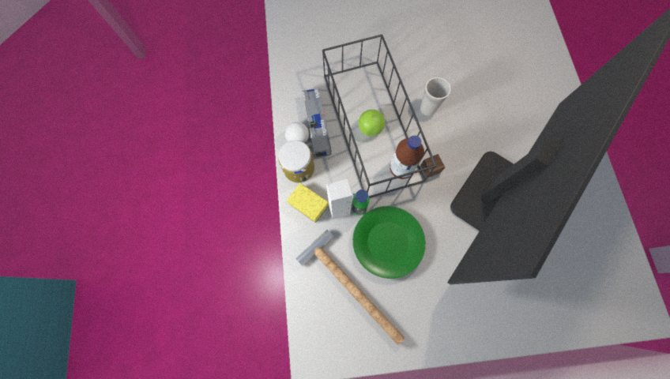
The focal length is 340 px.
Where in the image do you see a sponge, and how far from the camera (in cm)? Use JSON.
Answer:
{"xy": [307, 202], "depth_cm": 89.0}

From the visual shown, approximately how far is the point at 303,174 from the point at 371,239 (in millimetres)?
247

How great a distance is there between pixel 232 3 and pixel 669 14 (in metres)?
2.043

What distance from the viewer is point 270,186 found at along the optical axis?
1695 mm

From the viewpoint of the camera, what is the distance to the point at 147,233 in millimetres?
1635

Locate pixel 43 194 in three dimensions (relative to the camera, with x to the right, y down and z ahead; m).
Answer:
(-1.460, 0.026, 1.699)

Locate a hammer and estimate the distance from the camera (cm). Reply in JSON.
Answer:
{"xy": [348, 283], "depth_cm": 84.0}

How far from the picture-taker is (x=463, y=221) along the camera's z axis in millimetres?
908

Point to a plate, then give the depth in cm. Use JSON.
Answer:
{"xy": [389, 242], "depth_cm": 89.0}

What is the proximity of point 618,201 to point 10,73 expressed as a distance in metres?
2.856

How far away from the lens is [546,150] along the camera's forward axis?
0.663 m

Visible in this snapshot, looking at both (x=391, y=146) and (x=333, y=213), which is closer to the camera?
(x=333, y=213)

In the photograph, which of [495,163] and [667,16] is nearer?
[667,16]

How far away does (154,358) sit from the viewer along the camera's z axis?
1474 mm

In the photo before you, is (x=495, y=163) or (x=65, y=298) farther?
(x=65, y=298)

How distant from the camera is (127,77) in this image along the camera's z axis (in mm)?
1893

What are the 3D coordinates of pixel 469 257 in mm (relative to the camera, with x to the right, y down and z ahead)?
(295, 150, 744)

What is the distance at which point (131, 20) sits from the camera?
6.586 ft

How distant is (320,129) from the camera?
0.950 meters

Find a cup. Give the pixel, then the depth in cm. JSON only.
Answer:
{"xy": [437, 91], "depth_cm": 95.8}

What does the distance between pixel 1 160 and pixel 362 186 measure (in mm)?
1985
